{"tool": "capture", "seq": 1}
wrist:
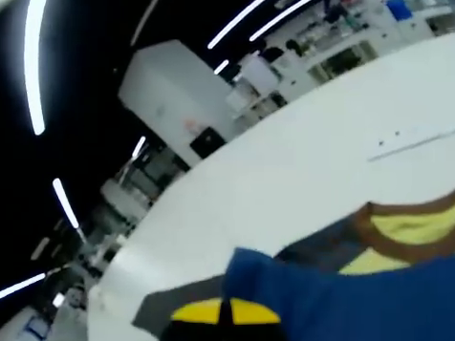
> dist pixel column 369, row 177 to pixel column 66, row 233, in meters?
about 6.510m
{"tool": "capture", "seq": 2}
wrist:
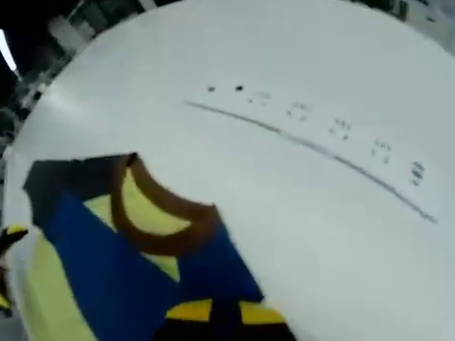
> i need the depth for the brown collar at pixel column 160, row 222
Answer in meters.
about 0.161m
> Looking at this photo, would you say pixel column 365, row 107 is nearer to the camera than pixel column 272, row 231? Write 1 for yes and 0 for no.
0
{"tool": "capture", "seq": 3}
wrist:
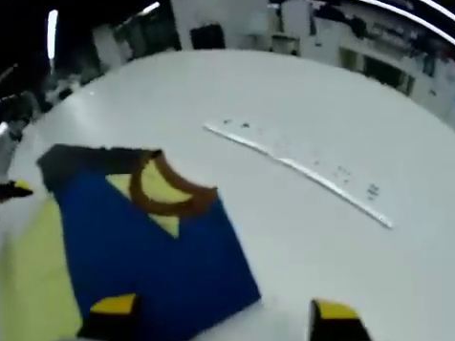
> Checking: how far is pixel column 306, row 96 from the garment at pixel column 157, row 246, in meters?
about 0.397m
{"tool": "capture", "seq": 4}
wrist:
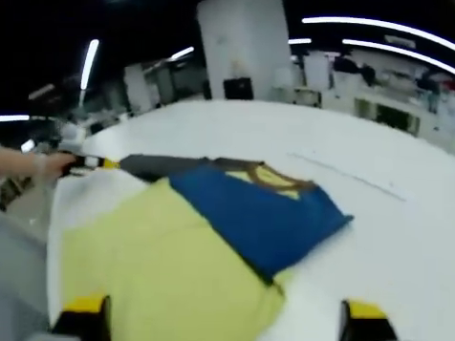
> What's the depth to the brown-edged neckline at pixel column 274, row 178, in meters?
about 0.372m
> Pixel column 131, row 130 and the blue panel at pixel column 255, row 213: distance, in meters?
about 1.042m
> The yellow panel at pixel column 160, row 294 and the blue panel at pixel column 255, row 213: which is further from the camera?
the blue panel
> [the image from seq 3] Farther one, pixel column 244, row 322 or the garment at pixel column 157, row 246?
the garment at pixel column 157, row 246
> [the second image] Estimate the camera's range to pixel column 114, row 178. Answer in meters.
about 0.203m
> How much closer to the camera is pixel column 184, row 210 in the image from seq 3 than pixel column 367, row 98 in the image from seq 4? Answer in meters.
1.595m
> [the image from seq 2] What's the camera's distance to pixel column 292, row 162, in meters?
about 0.163m
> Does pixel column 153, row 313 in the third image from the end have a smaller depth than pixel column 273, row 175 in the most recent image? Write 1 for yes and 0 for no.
1
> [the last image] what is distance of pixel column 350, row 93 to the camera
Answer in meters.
about 1.841m
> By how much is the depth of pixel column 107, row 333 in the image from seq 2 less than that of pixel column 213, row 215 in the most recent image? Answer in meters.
0.175m
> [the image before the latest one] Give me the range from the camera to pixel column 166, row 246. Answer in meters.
about 0.168m
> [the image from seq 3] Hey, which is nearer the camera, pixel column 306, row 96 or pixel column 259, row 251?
pixel column 259, row 251
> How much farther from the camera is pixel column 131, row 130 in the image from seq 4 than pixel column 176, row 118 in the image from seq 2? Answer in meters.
0.849m
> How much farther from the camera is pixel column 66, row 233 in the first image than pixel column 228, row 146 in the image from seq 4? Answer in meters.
3.655m
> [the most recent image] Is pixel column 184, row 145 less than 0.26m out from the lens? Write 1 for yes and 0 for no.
0
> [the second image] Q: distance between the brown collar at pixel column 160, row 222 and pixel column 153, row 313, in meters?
about 0.079m
